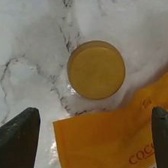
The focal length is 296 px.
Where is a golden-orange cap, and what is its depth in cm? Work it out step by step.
Location: (95, 70)
Opposite edges: (95, 40), (95, 100)
Size in the image = 100 - 40 = 60 px
Physical size ≈ 4.1 cm
Depth = focal length * physical size / size in the image = 296 * 4.1 / 60 = 20.2 cm
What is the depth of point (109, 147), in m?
0.178
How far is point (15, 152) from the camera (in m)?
0.110
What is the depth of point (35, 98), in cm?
21.2
